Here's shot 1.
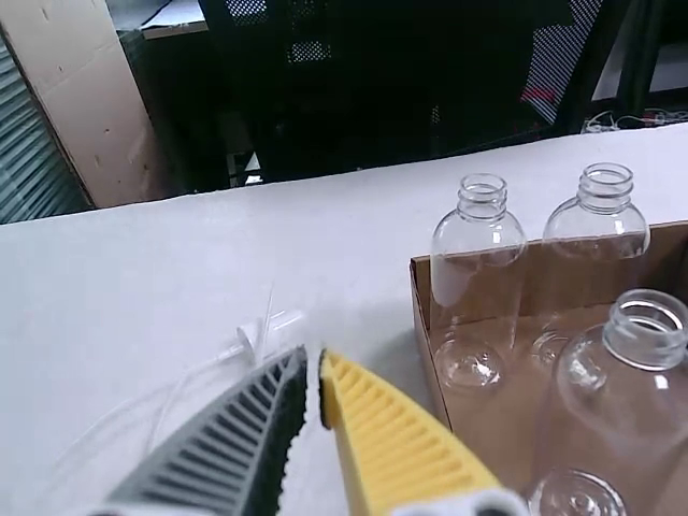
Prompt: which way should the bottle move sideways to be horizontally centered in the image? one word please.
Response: Left.

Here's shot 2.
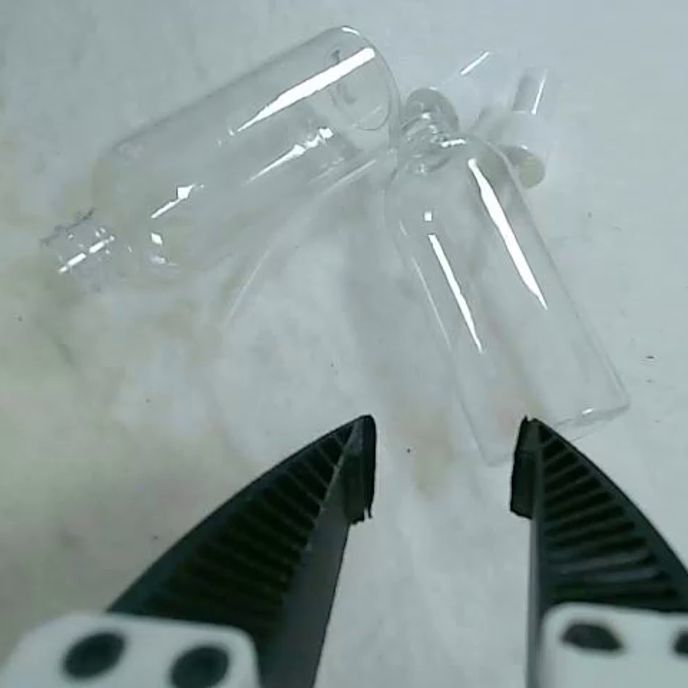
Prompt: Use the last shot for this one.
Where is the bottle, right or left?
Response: Left.

